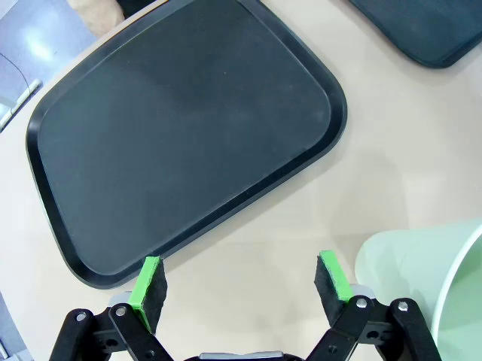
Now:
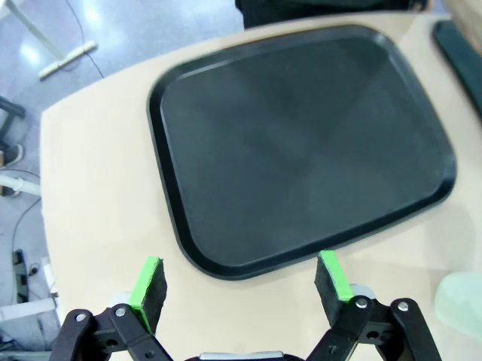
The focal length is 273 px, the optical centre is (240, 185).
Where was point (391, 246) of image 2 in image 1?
[270, 220]
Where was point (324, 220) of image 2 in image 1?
[181, 210]
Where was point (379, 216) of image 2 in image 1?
[244, 189]
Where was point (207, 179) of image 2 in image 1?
[75, 198]
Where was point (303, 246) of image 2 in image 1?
[165, 242]
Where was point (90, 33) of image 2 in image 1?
[34, 73]
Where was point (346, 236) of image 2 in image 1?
[204, 222]
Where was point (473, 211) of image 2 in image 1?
[391, 149]
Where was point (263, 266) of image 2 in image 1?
[131, 270]
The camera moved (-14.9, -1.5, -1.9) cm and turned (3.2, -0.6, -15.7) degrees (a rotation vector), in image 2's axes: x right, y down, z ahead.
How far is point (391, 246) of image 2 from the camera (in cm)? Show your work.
In image 1: (270, 220)
Lens distortion: too large to triangulate
Depth ≈ 26.6 cm
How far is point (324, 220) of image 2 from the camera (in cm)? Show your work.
In image 1: (181, 210)
Lens distortion: small
Without the rotation = (181, 210) rotated by (-3.2, 0.6, 15.7) degrees = (177, 209)
Shift in x = 177 - 324 = -147 px
Pixels from centre = 177 - 240 = -63 px
Depth = (focal length × move right - pixels from centre × move ahead) / shift = (273 × (-14.9) - (-63) × (-1.9)) / (-147) = (-4067.7 - 119.7) / (-147) = -4187.4 / (-147) = 28.5 cm
